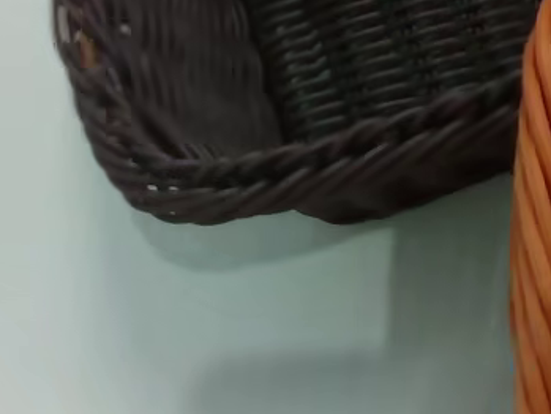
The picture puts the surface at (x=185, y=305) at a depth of 37 cm.
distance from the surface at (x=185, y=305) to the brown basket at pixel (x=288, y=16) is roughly 12 cm
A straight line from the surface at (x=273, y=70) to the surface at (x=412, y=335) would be 12 cm long.
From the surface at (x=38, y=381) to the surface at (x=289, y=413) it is 10 cm.
